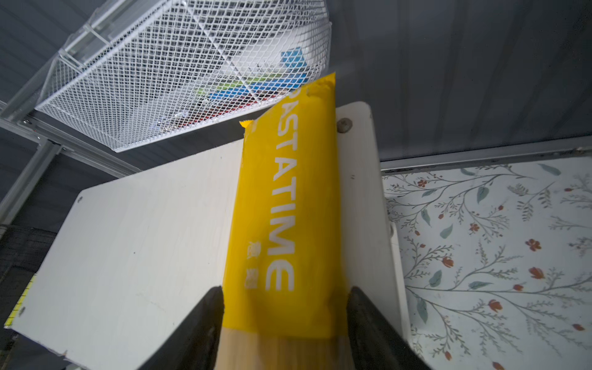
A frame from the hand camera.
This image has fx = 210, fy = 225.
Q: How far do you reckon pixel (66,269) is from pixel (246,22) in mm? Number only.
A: 372
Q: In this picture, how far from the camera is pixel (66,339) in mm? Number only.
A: 216
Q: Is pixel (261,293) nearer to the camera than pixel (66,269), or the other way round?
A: pixel (261,293)
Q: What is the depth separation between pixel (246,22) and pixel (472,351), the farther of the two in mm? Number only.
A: 148
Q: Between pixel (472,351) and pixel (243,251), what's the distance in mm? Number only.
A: 411
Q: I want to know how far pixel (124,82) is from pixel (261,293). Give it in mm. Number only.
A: 246
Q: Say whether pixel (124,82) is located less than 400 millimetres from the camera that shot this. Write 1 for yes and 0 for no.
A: 1
